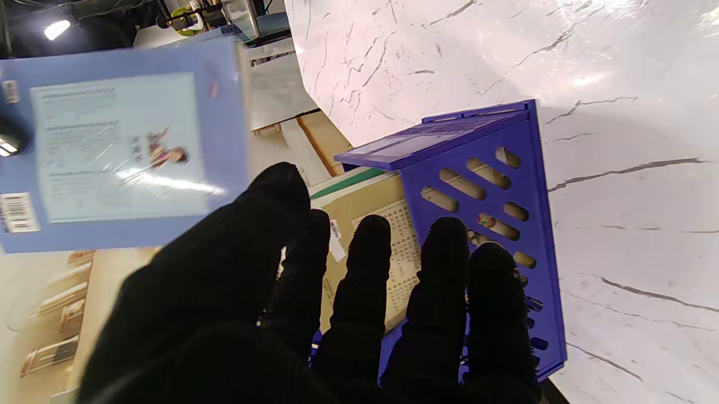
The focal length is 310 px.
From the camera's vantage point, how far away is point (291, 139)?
115.2 centimetres

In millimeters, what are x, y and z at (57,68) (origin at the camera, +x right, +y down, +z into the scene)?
(-209, -104, 217)

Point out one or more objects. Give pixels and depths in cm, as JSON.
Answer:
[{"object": "lifted book", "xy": [123, 152], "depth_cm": 23.0}]

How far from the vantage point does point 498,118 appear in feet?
0.792

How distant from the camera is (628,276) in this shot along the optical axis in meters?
0.216

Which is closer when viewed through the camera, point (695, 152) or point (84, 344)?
point (695, 152)

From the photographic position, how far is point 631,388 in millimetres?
248

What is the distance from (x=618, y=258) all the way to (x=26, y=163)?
1.463 feet

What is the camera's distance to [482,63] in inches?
10.52

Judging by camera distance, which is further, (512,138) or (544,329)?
(544,329)

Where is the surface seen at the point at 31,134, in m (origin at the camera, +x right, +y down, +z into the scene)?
(-0.237, -0.058, 0.225)

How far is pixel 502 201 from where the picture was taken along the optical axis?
9.77 inches

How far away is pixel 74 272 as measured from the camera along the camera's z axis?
31.98 inches

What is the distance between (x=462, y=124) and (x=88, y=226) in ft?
1.057

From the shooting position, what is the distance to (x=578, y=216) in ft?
0.775

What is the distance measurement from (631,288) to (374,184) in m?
0.198

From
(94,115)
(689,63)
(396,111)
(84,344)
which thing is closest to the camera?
(689,63)
